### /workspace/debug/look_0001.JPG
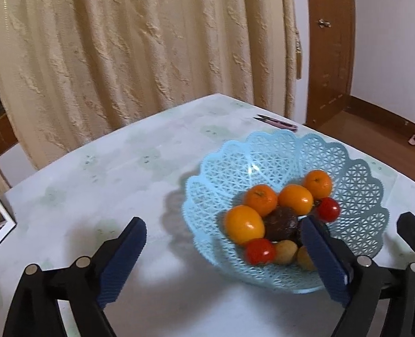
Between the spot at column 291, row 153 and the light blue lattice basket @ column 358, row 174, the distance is 9.9 cm.
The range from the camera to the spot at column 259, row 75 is 84.1 cm.
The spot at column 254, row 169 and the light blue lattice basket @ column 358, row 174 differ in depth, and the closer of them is the light blue lattice basket @ column 358, row 174.
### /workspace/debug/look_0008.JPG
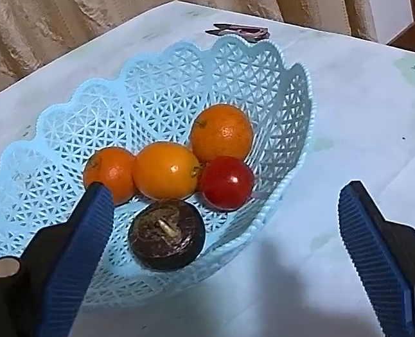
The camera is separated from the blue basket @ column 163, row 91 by 29.2 cm.
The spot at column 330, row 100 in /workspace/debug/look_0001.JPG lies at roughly 162.2 cm from the camera.
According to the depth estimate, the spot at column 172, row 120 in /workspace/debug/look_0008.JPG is 28.9 cm from the camera.
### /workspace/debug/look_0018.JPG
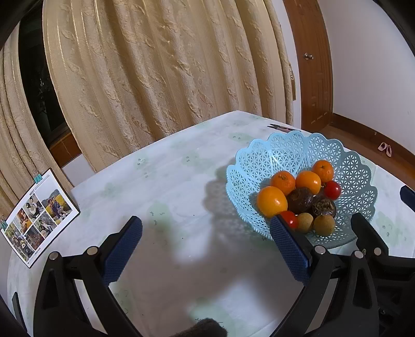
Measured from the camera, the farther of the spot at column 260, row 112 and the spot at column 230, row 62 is the spot at column 260, row 112.
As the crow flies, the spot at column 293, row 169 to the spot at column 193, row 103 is 50.4 cm.
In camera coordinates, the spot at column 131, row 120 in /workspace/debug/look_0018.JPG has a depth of 61.6 cm.
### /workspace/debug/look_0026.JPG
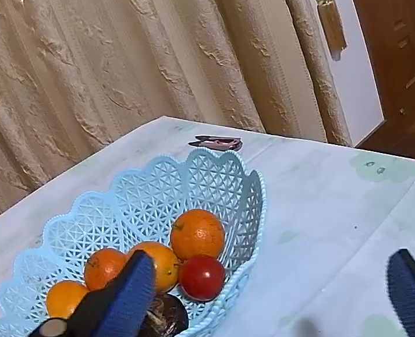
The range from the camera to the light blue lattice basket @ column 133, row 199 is 31.2 cm.
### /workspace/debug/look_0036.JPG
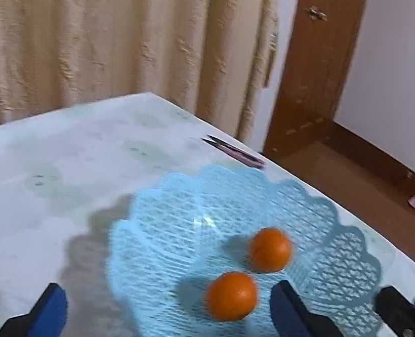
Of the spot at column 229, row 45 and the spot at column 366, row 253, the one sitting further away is the spot at column 229, row 45.
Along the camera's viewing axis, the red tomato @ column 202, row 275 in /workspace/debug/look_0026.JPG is 20.8 cm out.
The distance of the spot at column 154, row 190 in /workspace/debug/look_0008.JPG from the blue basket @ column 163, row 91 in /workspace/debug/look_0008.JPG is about 10.0 cm.
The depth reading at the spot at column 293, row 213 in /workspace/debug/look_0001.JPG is 19.1 cm.
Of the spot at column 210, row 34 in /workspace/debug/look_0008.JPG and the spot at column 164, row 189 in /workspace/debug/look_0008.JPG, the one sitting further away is the spot at column 210, row 34 in /workspace/debug/look_0008.JPG.
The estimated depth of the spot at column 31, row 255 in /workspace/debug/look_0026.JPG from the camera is 26.9 cm.
